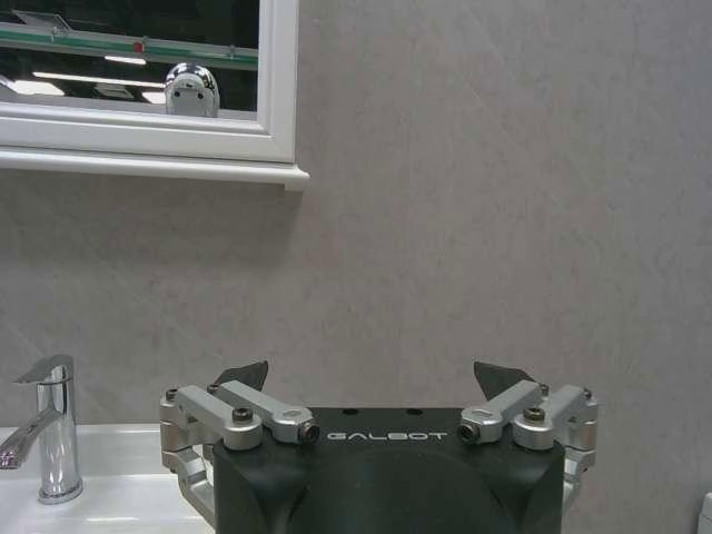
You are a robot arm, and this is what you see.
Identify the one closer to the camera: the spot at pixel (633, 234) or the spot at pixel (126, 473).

The spot at pixel (126, 473)

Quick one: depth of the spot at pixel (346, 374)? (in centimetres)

~69.8 centimetres

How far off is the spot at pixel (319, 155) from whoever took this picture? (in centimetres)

~66.4 centimetres

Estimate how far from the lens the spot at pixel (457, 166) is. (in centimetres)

~69.5 centimetres

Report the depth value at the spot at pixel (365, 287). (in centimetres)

~69.1 centimetres

